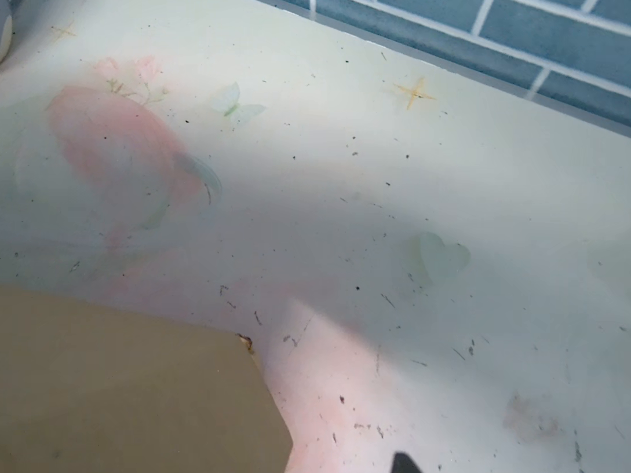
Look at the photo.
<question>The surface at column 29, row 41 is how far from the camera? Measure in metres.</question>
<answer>0.364 m</answer>
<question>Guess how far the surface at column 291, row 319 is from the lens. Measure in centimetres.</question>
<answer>26.1 cm</answer>
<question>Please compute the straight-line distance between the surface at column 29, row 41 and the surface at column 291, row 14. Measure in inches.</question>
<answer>10.3 in</answer>
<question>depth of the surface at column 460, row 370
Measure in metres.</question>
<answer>0.252 m</answer>
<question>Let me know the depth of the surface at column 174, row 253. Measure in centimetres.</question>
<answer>27.7 cm</answer>
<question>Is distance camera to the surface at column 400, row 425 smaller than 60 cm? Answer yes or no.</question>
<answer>yes</answer>
